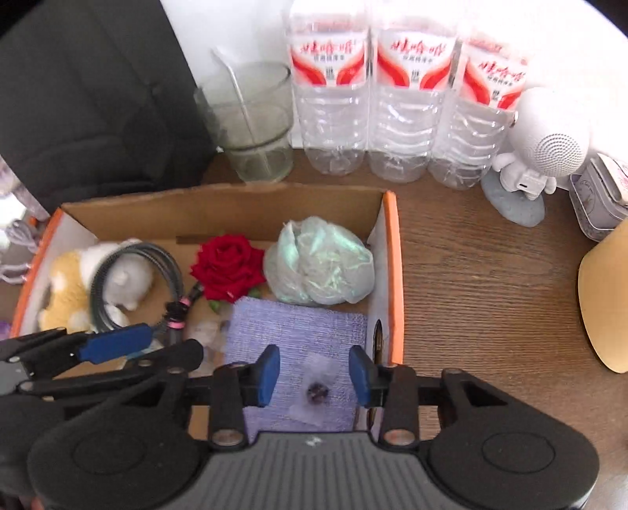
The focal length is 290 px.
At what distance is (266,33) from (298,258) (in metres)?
0.204

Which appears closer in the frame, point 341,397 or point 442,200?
point 341,397

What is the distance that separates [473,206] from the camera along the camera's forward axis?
0.252 meters

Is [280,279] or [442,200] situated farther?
[442,200]

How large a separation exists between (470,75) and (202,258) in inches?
9.74

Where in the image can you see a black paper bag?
(90,98)

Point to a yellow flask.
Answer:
(604, 306)

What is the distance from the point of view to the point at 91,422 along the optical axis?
0.049m

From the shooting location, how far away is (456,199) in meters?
0.257

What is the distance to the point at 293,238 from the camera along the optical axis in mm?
188

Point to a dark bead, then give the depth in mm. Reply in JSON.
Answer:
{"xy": [316, 388], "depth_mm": 187}

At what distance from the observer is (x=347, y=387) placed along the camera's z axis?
0.192 m

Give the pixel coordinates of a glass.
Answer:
[251,125]

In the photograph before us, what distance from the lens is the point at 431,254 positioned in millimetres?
236

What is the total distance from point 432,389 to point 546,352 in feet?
0.638

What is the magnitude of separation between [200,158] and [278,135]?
0.342 ft

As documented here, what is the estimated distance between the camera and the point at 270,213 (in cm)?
20.8

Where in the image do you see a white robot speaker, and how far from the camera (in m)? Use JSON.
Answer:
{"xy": [541, 149], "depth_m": 0.168}

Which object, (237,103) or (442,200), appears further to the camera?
(442,200)

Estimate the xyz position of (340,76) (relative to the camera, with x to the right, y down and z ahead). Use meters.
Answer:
(0.019, -0.149, 0.172)

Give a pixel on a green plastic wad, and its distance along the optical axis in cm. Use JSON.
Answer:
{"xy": [318, 263], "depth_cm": 18.4}

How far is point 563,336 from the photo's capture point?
191 millimetres

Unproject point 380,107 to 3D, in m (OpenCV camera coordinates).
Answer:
(0.051, -0.137, 0.195)
